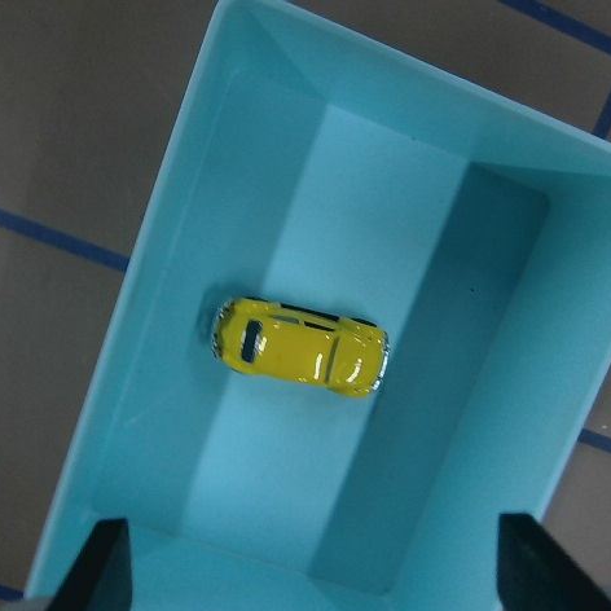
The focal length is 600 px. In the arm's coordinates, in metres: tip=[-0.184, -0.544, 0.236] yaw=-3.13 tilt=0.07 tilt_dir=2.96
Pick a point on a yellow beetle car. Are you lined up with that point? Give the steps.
Yellow beetle car: at (276, 339)
Where the gripper would land: (265, 372)
Offset right in the picture ≈ 0.007 m
Offset up in the picture ≈ 0.020 m
Picture right, in the arm's axes = (cos(yaw), sin(yaw)) = (cos(-3.13), sin(-3.13)) = (-1.000, -0.012)
Picture up, in the arm's axes = (-sin(yaw), cos(yaw)) = (0.012, -1.000)
Move = offset right · picture right + offset up · picture up = 0.007 · (-1.000, -0.012) + 0.020 · (0.012, -1.000) = (-0.007, -0.020) m
Goal = tip + move = (-0.184, -0.544) + (-0.007, -0.020) = (-0.191, -0.564) m
Length of the move = √((-0.007)² + (-0.020)²) = 0.021 m
Lined up (within 0.02 m)? 0.021 ≥ 0.02, so no
